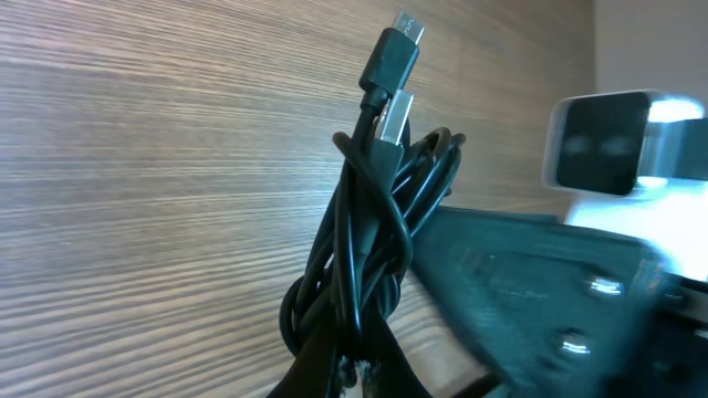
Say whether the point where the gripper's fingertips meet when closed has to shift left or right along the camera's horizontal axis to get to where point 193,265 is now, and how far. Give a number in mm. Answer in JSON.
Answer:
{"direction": "left", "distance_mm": 112}

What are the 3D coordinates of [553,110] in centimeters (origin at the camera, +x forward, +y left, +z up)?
(60.6, -33.8, 15.3)

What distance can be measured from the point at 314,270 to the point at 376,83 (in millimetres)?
54

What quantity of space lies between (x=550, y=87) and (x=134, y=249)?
63.6 centimetres

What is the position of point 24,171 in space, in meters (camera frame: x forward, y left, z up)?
(0.196, 0.182, 0.016)

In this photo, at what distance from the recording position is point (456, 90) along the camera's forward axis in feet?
1.43

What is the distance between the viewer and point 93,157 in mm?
214

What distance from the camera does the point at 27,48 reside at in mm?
196

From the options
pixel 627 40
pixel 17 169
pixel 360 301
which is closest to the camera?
pixel 360 301

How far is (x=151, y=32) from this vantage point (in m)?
0.23

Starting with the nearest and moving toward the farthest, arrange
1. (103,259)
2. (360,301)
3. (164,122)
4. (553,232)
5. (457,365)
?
(360,301) → (553,232) → (103,259) → (164,122) → (457,365)

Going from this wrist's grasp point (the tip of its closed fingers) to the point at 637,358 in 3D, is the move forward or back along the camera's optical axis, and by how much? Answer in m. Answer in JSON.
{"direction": "forward", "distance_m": 0.023}

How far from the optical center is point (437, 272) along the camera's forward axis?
10.5 centimetres

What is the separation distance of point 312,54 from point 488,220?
0.25 metres

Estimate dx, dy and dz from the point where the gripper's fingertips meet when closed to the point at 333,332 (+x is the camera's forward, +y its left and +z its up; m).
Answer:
(-0.018, 0.004, 0.005)

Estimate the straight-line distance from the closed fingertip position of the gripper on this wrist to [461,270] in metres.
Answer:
0.04

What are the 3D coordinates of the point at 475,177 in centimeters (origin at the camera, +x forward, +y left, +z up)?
(46.2, -15.5, 2.9)

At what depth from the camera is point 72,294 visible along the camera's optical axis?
20.8cm

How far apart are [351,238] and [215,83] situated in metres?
0.22

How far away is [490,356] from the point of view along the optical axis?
112 millimetres

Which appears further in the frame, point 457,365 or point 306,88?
point 457,365

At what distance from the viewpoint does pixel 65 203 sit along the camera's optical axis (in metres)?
0.21

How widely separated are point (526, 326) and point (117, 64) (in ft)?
0.86

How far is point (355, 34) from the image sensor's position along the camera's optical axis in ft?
1.11

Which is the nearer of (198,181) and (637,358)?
(637,358)

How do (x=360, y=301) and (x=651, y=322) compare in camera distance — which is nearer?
(x=360, y=301)

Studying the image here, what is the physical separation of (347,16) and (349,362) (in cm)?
32.8
